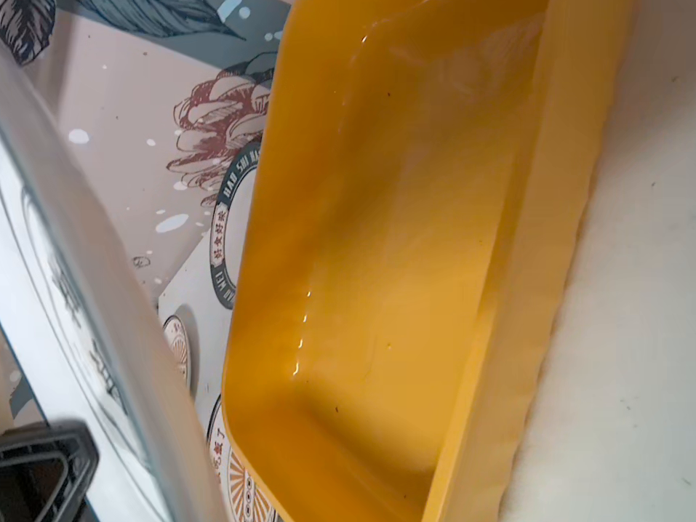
What's the 3D distance the surface at column 670, row 115 to the surface at column 309, row 409?
A) 463 millimeters
B) 190 millimeters
C) 297 millimeters
D) 122 millimeters
C)
What's the 3D distance the surface at column 345, row 125 to the surface at column 375, row 9?
A) 81 millimeters
B) 139 millimeters
C) 238 millimeters
D) 407 millimeters
A)
What's the 3D distance the surface at column 625, row 191 to the surface at column 617, row 36?
A) 63 millimeters
B) 154 millimeters
C) 41 millimeters
D) 99 millimeters
A)
What's the z-distance of the surface at column 617, row 36 from the camera?
A) 254 millimeters
B) 127 millimeters
A)
camera to the surface at column 625, row 191 distance pls
A) 258 millimeters
B) 136 millimeters
C) 72 millimeters
D) 38 millimeters
A)
